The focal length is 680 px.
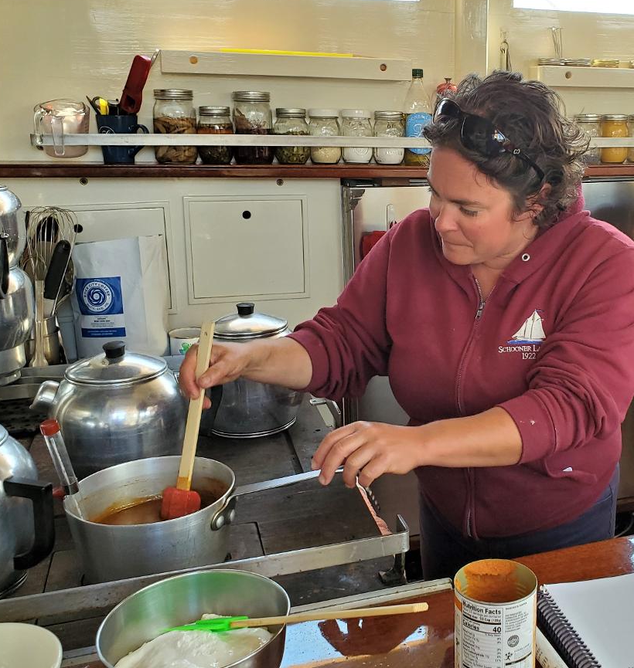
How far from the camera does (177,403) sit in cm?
117

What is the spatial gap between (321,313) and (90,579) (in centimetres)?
68

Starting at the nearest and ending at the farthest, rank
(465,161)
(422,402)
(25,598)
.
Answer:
(25,598)
(465,161)
(422,402)

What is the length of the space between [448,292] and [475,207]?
0.18m

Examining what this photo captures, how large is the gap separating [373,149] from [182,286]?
794mm

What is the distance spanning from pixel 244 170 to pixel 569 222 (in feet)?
4.25

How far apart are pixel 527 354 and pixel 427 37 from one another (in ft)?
5.73

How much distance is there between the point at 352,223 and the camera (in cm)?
227

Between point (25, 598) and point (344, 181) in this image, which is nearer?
point (25, 598)

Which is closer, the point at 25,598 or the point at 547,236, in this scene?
the point at 25,598

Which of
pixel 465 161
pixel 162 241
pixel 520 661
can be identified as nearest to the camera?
pixel 520 661

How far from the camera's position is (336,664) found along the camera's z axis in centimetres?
70

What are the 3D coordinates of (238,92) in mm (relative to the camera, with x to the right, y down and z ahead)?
(-250, -771, 2180)

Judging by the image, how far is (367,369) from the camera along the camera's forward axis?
1347mm

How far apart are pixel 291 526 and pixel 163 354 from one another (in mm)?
1123

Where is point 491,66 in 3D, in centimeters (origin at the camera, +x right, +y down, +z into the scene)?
(65, -100, 257)

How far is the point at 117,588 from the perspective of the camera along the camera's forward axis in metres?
0.77

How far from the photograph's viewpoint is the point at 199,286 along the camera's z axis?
228 centimetres

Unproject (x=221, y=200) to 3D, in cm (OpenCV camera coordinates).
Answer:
(-31, -44, 224)

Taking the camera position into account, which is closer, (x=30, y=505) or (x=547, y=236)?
(x=30, y=505)

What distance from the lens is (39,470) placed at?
1.22 metres

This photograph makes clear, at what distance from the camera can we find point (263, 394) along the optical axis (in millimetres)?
1360

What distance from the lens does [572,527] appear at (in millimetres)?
1184
